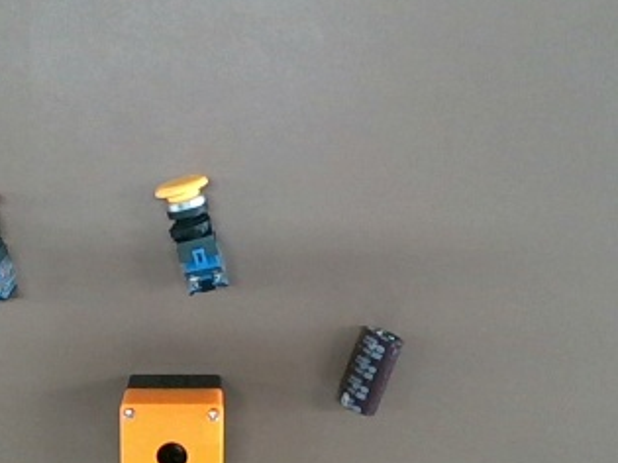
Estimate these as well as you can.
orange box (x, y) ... (173, 442)
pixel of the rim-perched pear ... Not in this picture
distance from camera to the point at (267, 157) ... 56.1 cm
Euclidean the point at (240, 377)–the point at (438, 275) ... 17.1 cm
